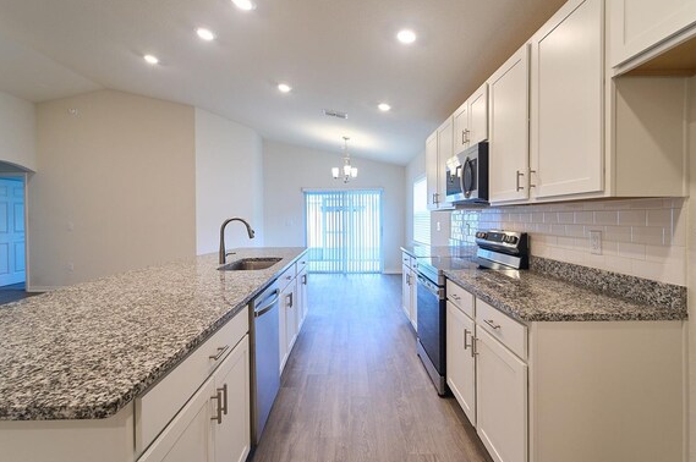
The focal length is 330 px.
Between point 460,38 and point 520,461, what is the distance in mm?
2435

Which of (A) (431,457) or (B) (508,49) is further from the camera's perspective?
(B) (508,49)

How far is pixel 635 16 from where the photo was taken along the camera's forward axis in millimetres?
1083

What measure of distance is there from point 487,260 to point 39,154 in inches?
288

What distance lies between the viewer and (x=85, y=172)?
574cm

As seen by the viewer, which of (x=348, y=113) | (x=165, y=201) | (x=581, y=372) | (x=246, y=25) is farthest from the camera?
(x=165, y=201)

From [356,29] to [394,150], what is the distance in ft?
12.8

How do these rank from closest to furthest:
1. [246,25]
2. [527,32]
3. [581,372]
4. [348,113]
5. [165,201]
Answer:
[581,372], [527,32], [246,25], [348,113], [165,201]

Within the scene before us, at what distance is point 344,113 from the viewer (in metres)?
4.59

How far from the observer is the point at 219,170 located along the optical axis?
611 cm

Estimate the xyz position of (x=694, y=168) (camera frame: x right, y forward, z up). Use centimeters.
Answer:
(123, 119, 22)

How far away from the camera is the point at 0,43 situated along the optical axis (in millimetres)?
4057

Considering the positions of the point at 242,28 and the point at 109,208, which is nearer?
the point at 242,28

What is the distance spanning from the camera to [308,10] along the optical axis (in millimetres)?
2384

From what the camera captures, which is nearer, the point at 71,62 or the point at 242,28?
the point at 242,28

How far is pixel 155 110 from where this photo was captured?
18.5ft

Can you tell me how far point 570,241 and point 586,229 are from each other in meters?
0.14

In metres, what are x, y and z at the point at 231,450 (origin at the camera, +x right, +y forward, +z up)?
(-0.47, 1.35, -0.89)

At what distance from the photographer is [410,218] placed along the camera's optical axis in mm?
7183

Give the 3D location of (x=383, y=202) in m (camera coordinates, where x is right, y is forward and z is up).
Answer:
(0.82, 7.67, 0.66)

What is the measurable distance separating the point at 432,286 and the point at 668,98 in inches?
61.3

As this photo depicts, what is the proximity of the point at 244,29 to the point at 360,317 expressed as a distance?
10.8 feet

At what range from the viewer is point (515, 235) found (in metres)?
2.28
